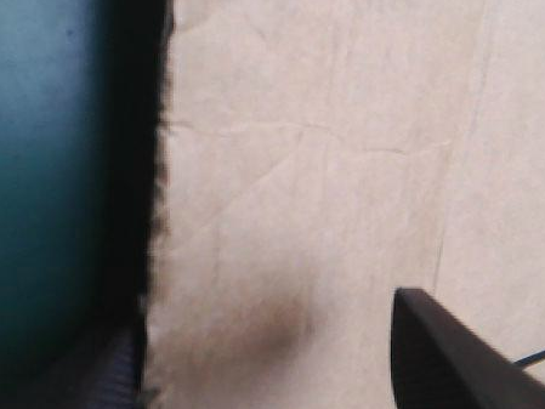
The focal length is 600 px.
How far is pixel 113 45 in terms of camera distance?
0.313 feet

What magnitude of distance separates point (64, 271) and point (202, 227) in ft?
0.082

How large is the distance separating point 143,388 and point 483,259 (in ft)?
0.393

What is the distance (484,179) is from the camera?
175 mm

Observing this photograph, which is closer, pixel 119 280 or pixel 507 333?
pixel 119 280

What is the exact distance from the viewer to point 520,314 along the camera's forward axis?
21.7cm

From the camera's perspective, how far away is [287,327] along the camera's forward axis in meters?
0.137

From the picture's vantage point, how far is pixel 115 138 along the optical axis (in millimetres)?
101

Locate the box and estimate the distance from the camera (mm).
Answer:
(306, 100), 120 mm

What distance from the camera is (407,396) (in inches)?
4.29

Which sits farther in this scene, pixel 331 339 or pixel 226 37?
pixel 331 339

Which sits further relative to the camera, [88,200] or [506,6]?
[506,6]

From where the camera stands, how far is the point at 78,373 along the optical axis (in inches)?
3.46

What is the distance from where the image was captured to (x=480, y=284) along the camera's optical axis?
19.2 centimetres

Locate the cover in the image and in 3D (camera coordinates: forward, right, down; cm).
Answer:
[306, 197], at (12.9, 0.7, -0.2)

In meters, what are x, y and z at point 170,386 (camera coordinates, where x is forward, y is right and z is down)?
(0.118, -0.020, 0.035)

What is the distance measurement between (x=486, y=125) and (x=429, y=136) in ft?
0.081

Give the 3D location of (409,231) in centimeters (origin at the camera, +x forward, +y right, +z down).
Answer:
(15.9, 3.6, 0.7)

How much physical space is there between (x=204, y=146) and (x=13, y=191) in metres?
0.032
